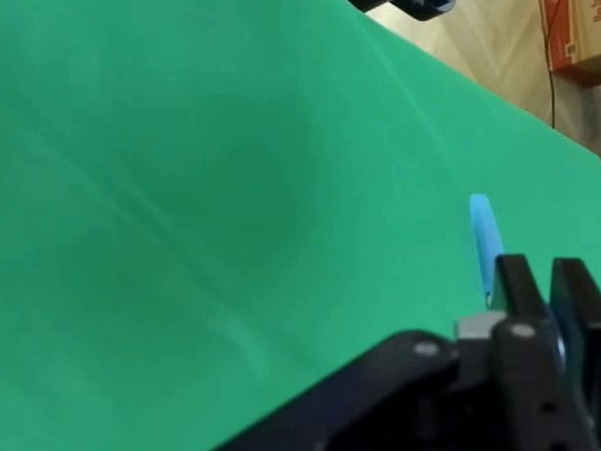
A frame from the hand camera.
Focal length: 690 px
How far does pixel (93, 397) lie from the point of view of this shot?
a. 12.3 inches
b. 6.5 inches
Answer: a
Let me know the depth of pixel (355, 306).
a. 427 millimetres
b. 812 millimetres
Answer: a
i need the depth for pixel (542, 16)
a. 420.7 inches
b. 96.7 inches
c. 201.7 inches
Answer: b
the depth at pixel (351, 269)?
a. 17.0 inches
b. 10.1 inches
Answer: a
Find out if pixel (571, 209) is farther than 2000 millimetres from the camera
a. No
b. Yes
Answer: a
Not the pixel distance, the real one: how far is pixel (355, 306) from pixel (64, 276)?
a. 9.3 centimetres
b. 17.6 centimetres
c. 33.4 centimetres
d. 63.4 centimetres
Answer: b
